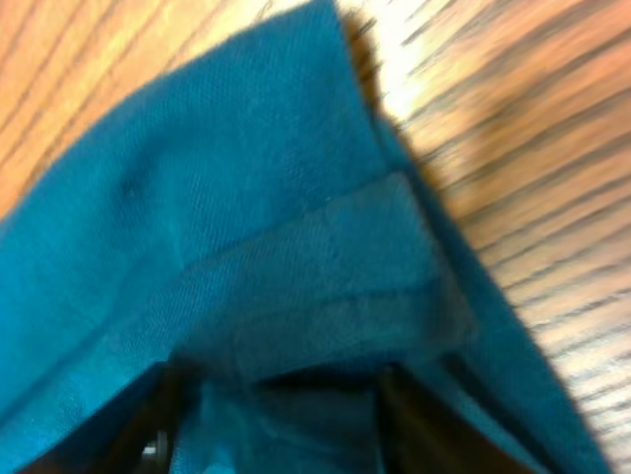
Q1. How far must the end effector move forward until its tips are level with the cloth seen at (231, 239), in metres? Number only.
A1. 0.018

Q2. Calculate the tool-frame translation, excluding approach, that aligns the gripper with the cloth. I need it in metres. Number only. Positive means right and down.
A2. (-0.010, -0.025)

